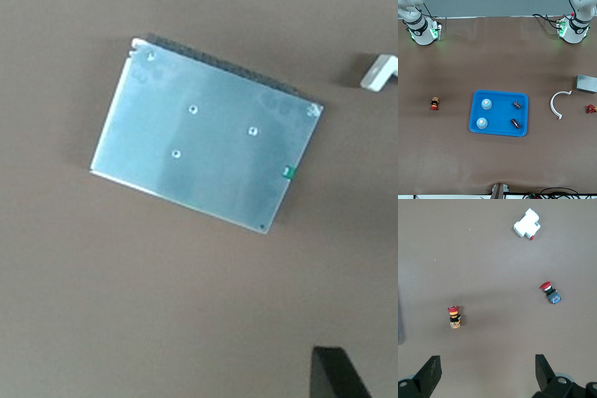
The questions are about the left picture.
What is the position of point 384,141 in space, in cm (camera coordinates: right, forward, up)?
(13.0, 46.2, 4.1)

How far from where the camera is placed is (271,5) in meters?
0.43

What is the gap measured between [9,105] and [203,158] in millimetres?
150

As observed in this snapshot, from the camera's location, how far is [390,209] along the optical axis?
18.97 inches

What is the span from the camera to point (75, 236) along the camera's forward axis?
0.50 metres

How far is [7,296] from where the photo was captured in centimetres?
52.0

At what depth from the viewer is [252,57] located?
0.44 m

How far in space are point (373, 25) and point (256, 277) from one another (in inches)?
8.11

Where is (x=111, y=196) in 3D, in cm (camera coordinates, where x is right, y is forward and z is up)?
(-6.6, 48.4, 0.2)

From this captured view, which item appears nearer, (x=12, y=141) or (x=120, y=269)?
(x=12, y=141)

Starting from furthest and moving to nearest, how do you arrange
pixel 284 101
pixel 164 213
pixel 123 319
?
pixel 123 319, pixel 164 213, pixel 284 101

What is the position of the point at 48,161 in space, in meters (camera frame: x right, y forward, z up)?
(-0.112, 0.474, 0.028)

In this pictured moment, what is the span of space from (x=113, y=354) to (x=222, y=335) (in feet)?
0.30

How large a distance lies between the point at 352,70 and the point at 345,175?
0.252 feet

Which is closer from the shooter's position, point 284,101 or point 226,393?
point 284,101

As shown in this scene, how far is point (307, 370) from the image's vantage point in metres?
0.54

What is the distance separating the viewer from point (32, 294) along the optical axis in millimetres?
518

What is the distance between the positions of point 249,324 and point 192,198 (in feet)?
0.45

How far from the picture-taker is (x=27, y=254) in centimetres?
50.5

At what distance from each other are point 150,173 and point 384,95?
0.17 m

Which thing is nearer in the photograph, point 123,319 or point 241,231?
point 241,231

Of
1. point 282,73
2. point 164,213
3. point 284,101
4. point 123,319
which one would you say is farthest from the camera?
point 123,319

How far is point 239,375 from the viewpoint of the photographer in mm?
541
